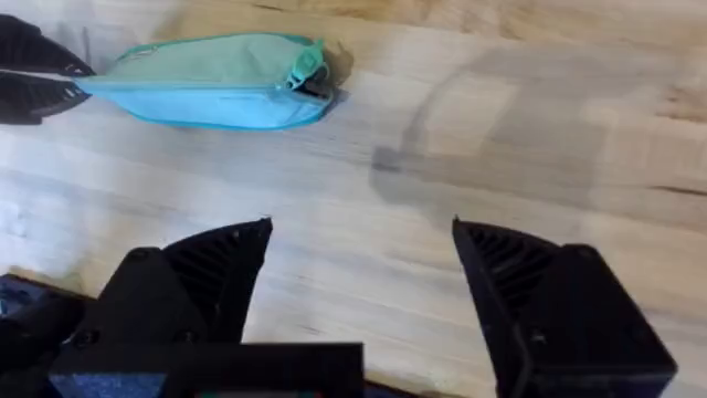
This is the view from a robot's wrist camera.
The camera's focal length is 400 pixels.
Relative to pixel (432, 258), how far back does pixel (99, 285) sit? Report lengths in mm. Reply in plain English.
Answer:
About 113 mm further away.
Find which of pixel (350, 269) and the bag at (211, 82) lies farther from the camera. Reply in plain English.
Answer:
My answer is pixel (350, 269).
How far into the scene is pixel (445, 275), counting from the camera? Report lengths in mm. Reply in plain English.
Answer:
Around 409 mm.
